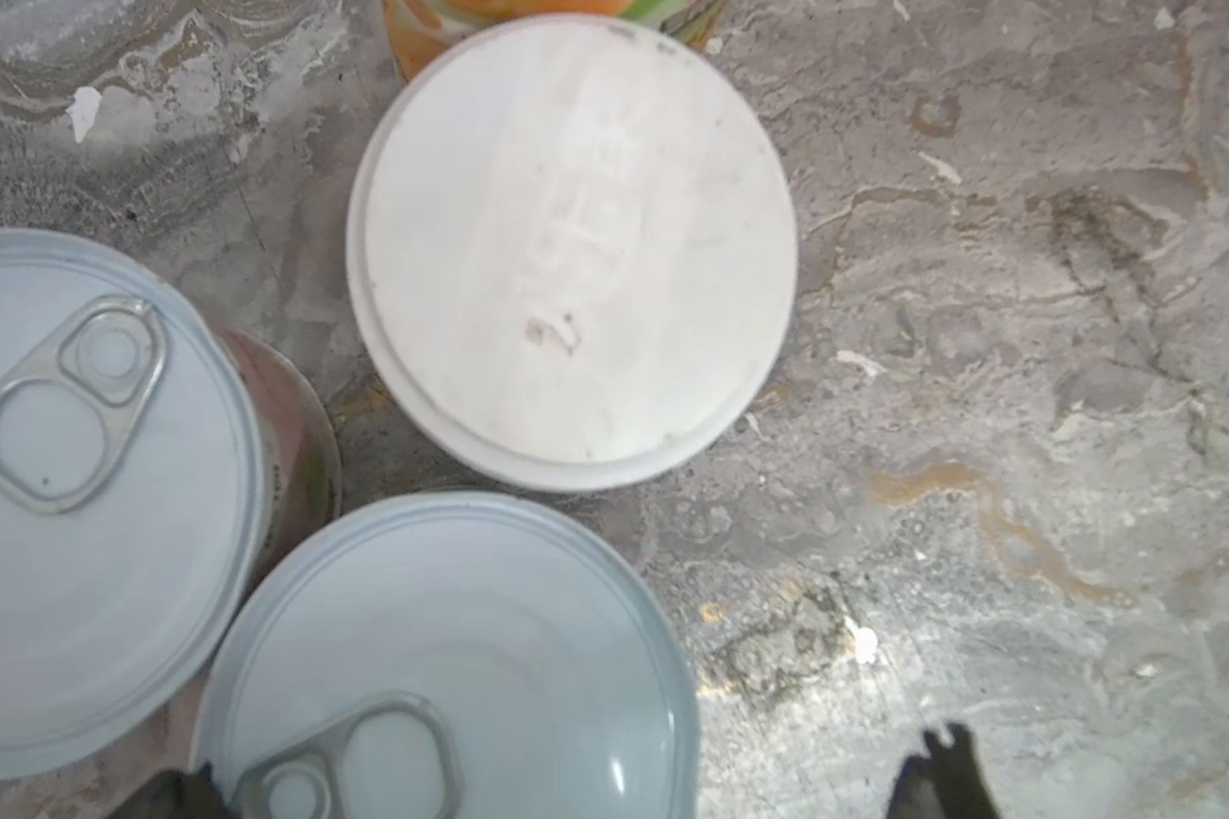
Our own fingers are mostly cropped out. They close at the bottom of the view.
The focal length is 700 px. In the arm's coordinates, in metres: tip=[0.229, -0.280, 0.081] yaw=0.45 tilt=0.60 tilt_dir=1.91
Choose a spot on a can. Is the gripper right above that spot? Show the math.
Can: pixel (479, 623)
Going straight down, the gripper lands at: (526, 771)
Gap right in the image ≈ -0.008 m
Gap up in the image ≈ 0.020 m
Image right, in the arm's axes = (cos(yaw), sin(yaw)) = (cos(0.45), sin(0.45)) = (0.900, 0.435)
Image up, in the arm's axes = (-sin(yaw), cos(yaw)) = (-0.435, 0.900)
Move = gap right · image right + gap up · image up = -0.008 · (0.900, 0.435) + 0.020 · (-0.435, 0.900) = (-0.016, 0.015) m
New position = tip + move = (0.229, -0.280) + (-0.016, 0.015) = (0.213, -0.265) m
Length of the move = √((-0.016)² + 0.015²) = 0.022 m
Lined up (within 0.02 m)? 0.022 ≥ 0.02, so no
